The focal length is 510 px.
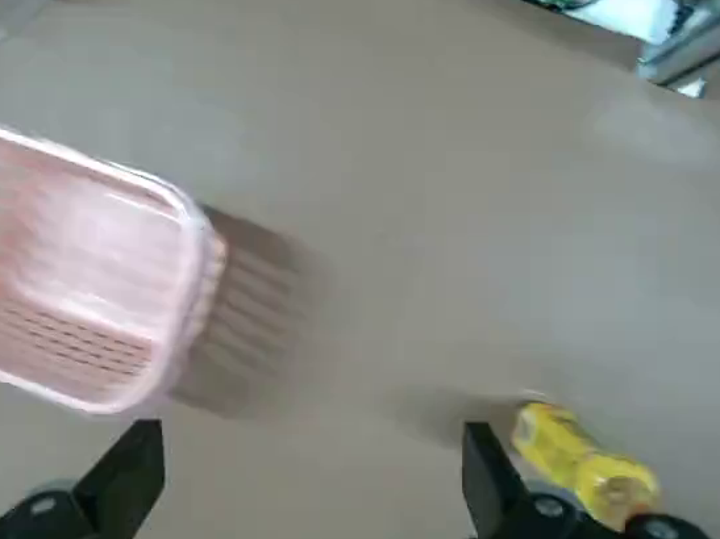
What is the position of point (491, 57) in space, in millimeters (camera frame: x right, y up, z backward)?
(145, 234, -562)

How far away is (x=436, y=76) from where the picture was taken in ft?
1.846

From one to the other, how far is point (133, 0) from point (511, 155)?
18.02 inches

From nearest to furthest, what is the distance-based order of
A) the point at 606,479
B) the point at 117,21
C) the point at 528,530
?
the point at 528,530, the point at 606,479, the point at 117,21

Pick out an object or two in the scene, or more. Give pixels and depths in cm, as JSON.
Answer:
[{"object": "basket", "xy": [53, 283], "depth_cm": 56.5}, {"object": "drink", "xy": [578, 460], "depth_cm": 41.3}]

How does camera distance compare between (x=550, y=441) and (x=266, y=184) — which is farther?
(x=266, y=184)

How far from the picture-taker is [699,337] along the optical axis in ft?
1.878

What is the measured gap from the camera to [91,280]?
56.4cm

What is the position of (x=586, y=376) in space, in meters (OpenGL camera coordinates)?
(0.251, -0.119, -0.574)

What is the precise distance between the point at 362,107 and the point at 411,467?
406 mm

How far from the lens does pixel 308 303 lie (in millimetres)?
569

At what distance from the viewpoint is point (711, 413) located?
575 mm

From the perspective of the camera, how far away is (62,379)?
16.85 inches

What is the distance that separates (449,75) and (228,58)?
0.809 ft

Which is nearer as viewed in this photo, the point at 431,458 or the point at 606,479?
the point at 606,479

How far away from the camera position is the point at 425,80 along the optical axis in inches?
22.16

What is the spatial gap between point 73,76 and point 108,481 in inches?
23.33

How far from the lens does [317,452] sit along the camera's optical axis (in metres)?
0.575
